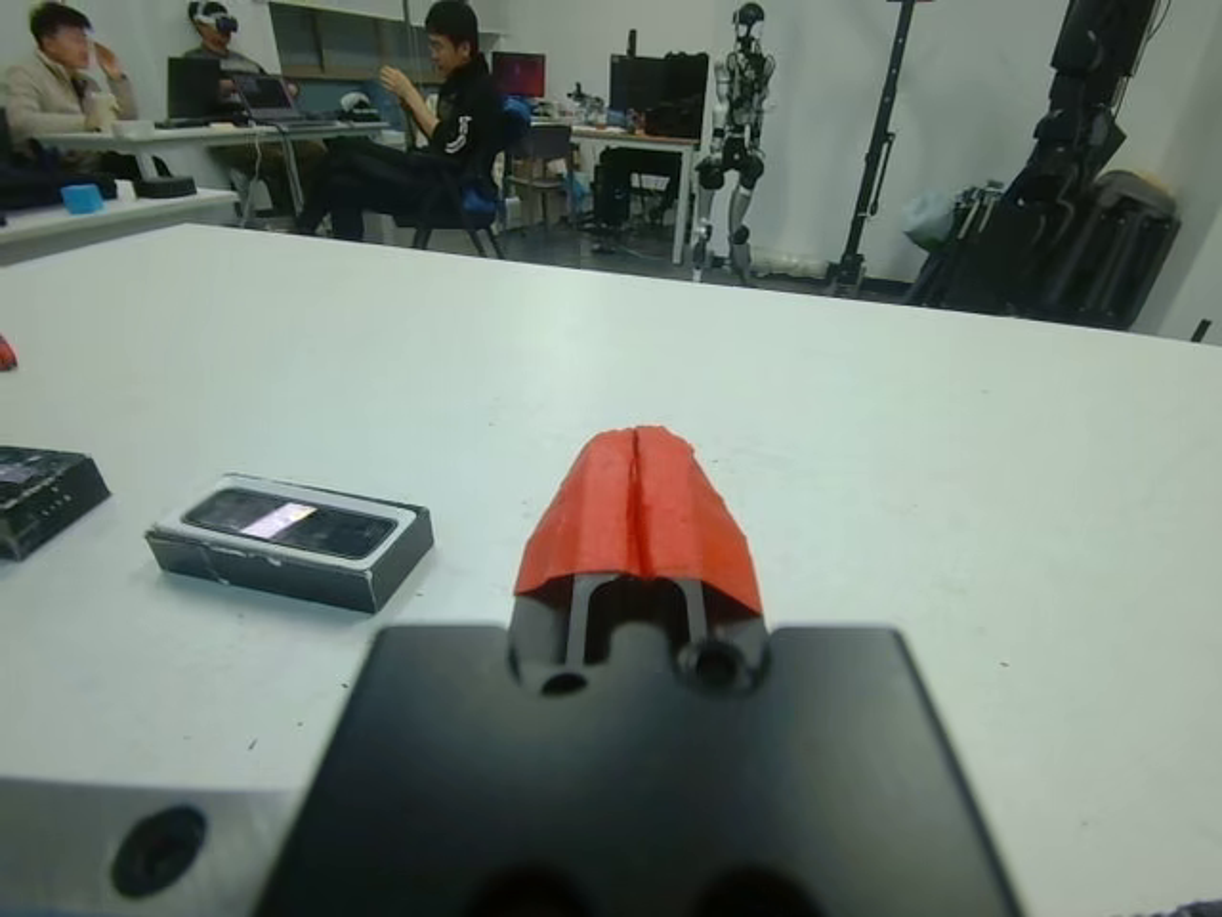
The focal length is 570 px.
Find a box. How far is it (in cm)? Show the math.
Location: (270, 535)
Edge pixels: (167, 519), (418, 563)
Apparent size = √((418 − 167)² + (563 − 519)²) = 255 px
True size ≈ 10.4 cm
Depth = focal length × true size ÷ apparent size = 570 × 10.4 ÷ 255 = 23.2 cm
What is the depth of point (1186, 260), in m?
2.20
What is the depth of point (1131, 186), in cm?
225.1
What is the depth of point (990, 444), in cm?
38.0
